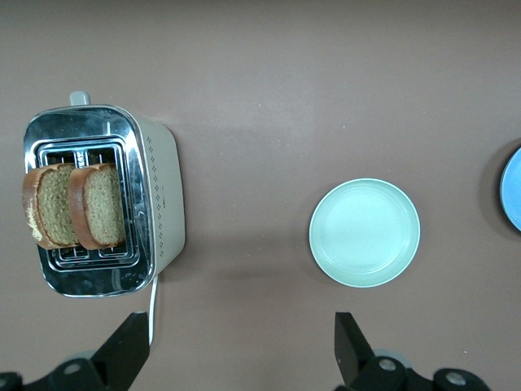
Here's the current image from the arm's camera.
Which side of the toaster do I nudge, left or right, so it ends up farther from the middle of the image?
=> right
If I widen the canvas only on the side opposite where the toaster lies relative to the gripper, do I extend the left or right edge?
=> right
